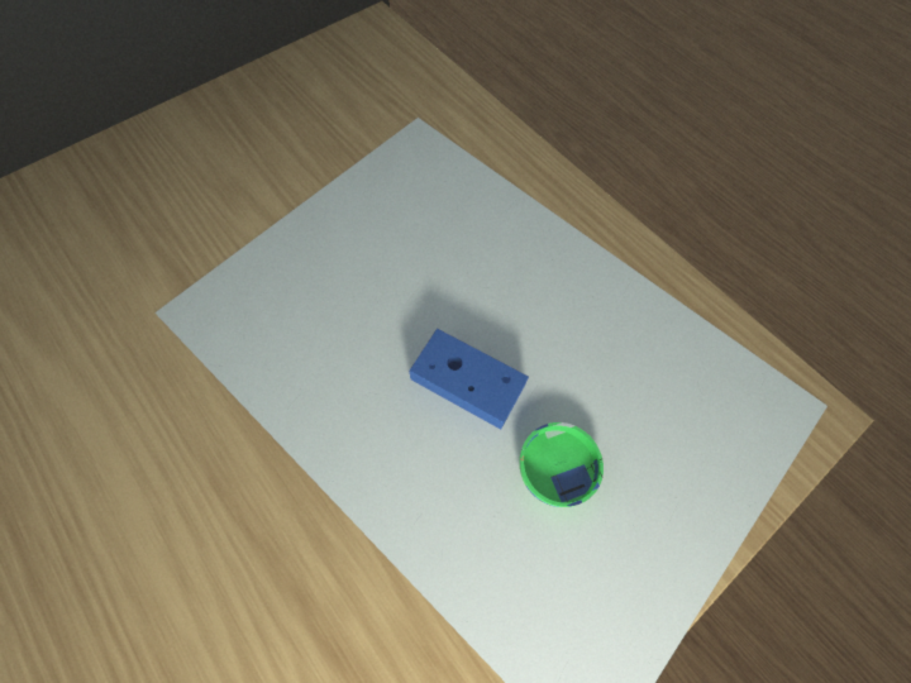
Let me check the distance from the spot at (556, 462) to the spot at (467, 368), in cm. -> 11 centimeters
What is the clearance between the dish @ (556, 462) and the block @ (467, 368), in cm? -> 2 centimeters
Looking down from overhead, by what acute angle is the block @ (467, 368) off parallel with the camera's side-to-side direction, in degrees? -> 30 deg
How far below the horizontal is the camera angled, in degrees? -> 65 deg
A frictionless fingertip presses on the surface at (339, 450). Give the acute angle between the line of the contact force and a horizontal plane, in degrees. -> 90 deg
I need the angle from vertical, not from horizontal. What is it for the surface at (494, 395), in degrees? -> 90 deg
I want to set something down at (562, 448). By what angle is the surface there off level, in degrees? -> 0 deg
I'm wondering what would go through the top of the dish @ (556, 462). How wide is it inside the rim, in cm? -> 6 centimeters
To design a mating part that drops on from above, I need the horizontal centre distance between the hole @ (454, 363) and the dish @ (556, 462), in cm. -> 13 centimeters
